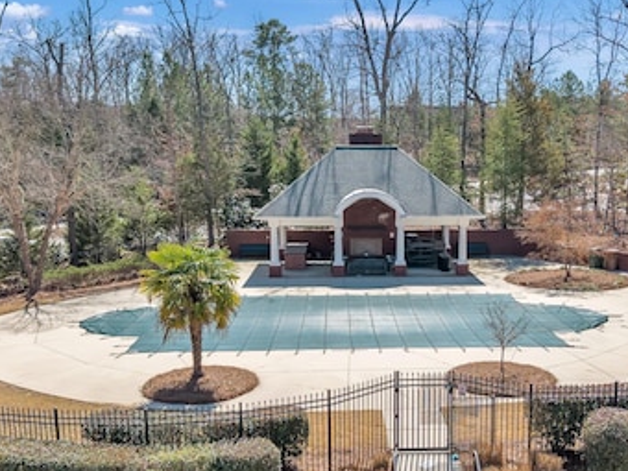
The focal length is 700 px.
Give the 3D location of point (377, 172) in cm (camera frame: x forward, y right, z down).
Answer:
(3428, 317, -303)

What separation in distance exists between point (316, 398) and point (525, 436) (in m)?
4.75

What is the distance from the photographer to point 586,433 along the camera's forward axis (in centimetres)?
1126

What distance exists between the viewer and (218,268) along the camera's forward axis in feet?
52.6

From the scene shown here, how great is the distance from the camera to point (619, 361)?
17.8m

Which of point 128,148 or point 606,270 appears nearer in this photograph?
point 606,270

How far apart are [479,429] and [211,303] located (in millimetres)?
6488

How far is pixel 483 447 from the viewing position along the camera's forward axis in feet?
39.4

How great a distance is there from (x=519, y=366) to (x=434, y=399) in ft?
11.8

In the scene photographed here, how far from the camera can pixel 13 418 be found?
13.7 m

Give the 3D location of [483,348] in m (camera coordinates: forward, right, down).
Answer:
(19.49, 4.87, 3.24)

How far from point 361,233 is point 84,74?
20.1 metres

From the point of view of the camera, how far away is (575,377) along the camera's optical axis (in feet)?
54.0

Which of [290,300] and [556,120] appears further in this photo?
[556,120]

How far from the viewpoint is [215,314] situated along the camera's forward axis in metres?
15.8

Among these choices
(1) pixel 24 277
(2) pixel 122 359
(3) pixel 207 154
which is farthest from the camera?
(3) pixel 207 154

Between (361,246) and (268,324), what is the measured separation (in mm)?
12642

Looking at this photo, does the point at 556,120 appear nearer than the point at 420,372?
No

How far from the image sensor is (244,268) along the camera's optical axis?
114ft

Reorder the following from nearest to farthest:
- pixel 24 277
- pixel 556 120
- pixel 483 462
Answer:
pixel 483 462
pixel 24 277
pixel 556 120

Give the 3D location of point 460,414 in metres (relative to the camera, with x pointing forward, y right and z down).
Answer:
(14.00, 3.05, 3.72)

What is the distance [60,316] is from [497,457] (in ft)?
59.0

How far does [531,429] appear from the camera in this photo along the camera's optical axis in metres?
12.1
